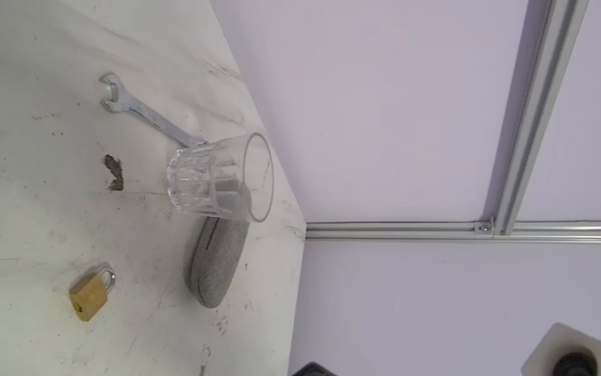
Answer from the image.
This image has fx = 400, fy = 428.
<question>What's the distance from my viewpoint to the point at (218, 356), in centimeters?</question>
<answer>49.2 cm</answer>
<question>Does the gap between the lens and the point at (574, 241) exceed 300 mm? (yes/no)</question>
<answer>yes</answer>
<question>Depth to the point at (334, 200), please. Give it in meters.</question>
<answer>0.873 m</answer>
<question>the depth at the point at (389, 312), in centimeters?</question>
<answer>84.4 cm</answer>
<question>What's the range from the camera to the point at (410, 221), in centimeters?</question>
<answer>90.9 cm</answer>
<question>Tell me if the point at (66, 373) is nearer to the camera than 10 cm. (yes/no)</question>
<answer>no</answer>
